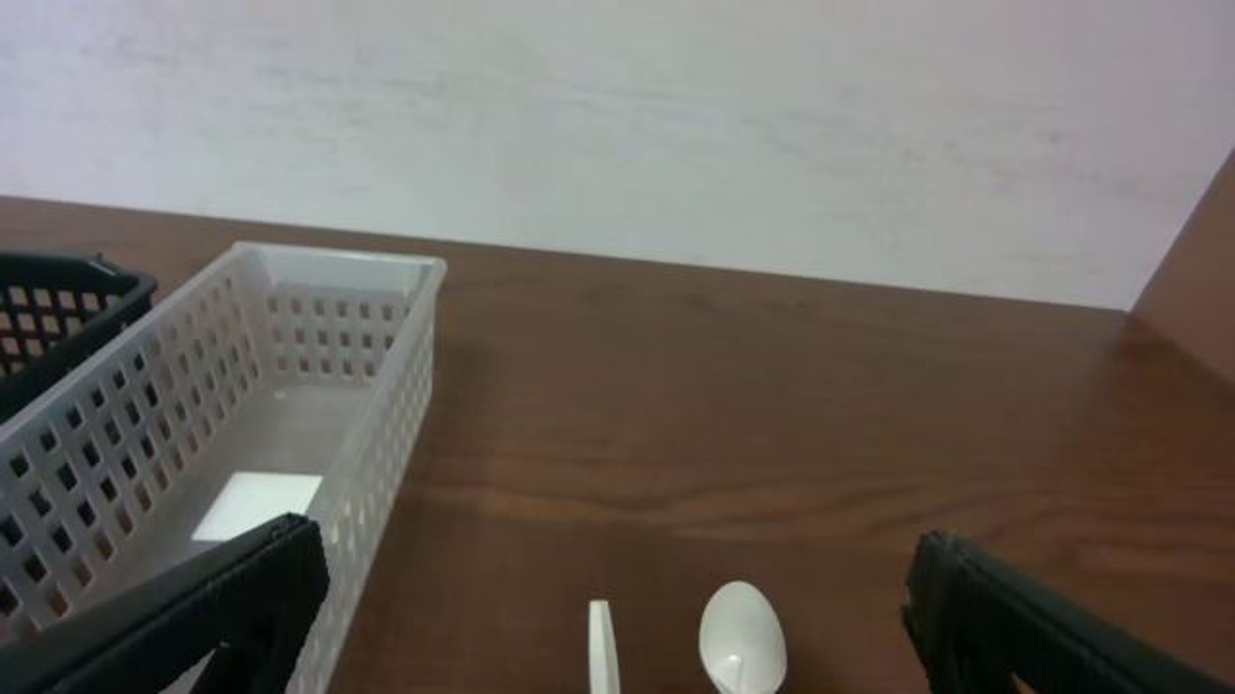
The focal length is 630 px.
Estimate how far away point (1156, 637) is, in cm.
29.4
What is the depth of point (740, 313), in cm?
54.1
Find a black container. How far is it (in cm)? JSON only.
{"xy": [74, 299], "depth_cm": 32.3}
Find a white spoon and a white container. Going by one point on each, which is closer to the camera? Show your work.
White spoon: at (740, 629), depth ≈ 27.5 cm
White container: at (263, 378), depth ≈ 38.5 cm
Depths: 27.5 < 38.5
Closer to the camera: white spoon
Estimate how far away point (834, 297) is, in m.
0.588
